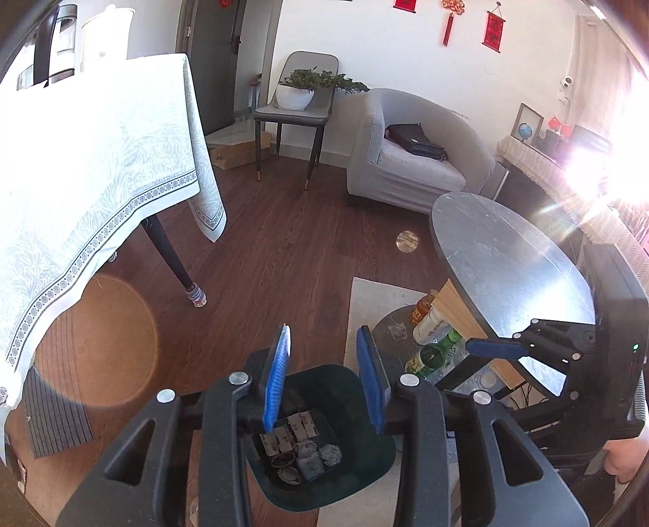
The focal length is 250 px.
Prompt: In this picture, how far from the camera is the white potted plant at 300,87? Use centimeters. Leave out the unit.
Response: 106.3

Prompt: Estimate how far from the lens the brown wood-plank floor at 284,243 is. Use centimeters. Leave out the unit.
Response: 103.9

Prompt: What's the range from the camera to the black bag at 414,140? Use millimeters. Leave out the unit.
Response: 1165

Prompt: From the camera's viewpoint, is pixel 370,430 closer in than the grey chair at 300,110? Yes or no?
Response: Yes

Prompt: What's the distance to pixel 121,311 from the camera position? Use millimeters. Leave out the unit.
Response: 665

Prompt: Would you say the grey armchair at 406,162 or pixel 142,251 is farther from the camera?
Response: grey armchair at 406,162

